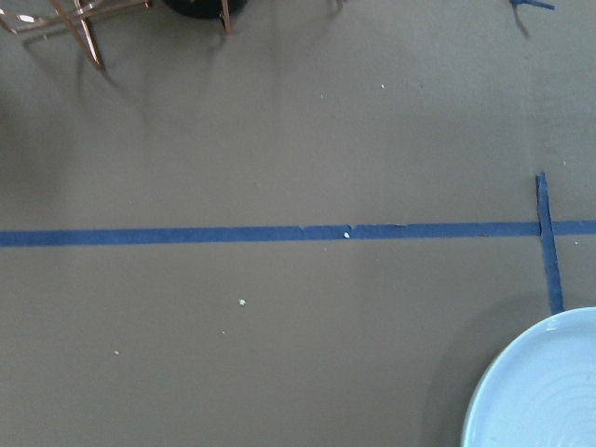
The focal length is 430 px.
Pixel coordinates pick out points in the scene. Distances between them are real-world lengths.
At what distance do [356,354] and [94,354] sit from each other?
0.493 feet

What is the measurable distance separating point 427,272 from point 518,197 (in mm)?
82

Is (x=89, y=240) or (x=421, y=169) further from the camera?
(x=421, y=169)

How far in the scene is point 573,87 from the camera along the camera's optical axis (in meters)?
0.309

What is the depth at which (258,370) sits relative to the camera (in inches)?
9.90

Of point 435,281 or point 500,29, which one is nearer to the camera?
point 435,281

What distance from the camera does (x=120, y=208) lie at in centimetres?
26.1

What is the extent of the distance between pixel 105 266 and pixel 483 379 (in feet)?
0.762

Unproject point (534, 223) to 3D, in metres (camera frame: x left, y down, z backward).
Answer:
(-0.156, -0.001, -0.286)

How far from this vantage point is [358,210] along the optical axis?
0.275 metres

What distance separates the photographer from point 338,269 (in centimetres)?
26.7

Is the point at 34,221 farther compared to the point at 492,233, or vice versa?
the point at 492,233

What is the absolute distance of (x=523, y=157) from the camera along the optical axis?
0.966 ft

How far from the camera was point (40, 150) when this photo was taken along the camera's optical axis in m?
0.263

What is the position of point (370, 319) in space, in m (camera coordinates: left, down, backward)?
(-0.044, 0.057, -0.263)

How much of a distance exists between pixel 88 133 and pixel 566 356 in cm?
32.6

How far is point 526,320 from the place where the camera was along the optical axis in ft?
0.897

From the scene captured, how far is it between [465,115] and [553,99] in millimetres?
69

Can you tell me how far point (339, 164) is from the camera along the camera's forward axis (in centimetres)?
28.0

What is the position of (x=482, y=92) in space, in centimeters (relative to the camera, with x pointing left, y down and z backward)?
(-12.8, -9.3, -30.1)

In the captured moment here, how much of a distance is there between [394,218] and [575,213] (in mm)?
125

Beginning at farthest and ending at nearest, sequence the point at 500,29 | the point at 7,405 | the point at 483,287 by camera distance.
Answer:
the point at 500,29 > the point at 483,287 > the point at 7,405

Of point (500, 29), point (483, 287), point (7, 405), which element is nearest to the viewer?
point (7, 405)
